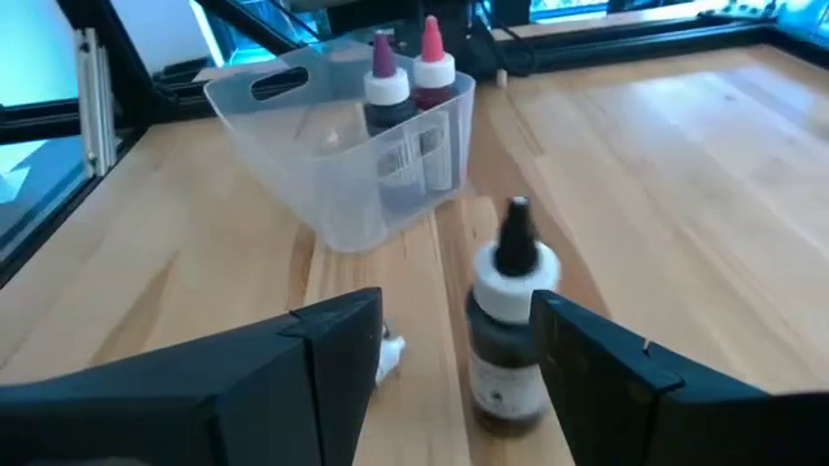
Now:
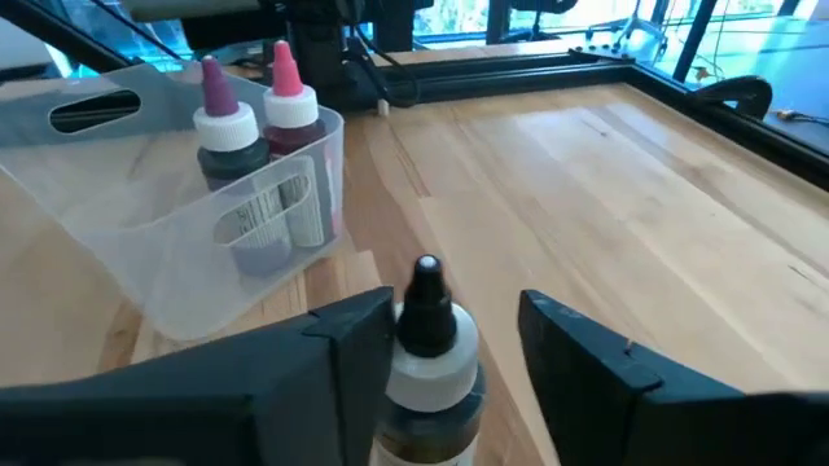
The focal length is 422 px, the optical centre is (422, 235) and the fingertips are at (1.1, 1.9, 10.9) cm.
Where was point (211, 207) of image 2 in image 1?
[375, 148]
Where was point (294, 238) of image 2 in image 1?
[427, 182]
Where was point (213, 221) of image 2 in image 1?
[375, 158]
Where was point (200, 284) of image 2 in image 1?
[360, 209]
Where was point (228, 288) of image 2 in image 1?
[377, 216]
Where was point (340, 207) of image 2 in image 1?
[465, 159]
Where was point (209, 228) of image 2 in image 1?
[372, 163]
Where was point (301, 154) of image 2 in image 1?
[440, 109]
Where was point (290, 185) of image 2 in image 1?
[429, 136]
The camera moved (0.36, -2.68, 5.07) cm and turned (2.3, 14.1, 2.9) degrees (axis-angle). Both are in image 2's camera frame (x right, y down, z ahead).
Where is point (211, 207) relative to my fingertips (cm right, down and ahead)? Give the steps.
In image 1: (375, 148)
Lens distortion: small
Corrected for the turn = (375, 148) rotated by (-2.3, -14.1, -2.9) degrees = (261, 166)
Parallax in x = 261 − 211 = 50 px
Pixels from centre = 261 − 422 = -161 px
Depth = (focal length × move right − pixels from centre × move ahead) ÷ parallax = (422 × 0.36 − (-161) × 5.07) ÷ 50 = (151.92 − (-816.27)) ÷ 50 = 968.19 ÷ 50 = 19.4 cm
Right of the camera = (x − centre x) × depth ÷ focal length = (211 − 422) × 19.4 ÷ 422 = -9.7 cm
Down from the camera = (y − centre y) × depth ÷ focal length = (207 − 235) × 19.4 ÷ 422 = -1.3 cm
From the fingertips = (right, down, depth) − fingertips = (-9.7, -1.3, 19.4) − (1.1, 1.9, 10.9) = (-10.8, -3.2, 8.5) cm
Would closing now pinch that exact spot? no
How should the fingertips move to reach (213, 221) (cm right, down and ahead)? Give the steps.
In image 1: (375, 158)
Lens distortion: small
Corrected for the turn = (375, 158) rotated by (-2.3, -14.1, -2.9) degrees = (262, 177)
Parallax in x = 262 − 213 = 49 px
Pixels from centre = 262 − 422 = -160 px
Depth = (focal length × move right − pixels from centre × move ahead) ÷ parallax = (422 × 0.36 − (-160) × 5.07) ÷ 49 = (151.92 − (-811.2)) ÷ 49 = 963.12 ÷ 49 = 19.7 cm
Right of the camera ≈ -9.9 cm
Down from the camera ≈ -0.6 cm
From the fingertips = (right, down, depth) − fingertips = (-9.9, -0.6, 19.7) − (1.1, 1.9, 10.9) = (-11.0, -2.5, 8.8) cm
Would closing now pinch that exact spot? no
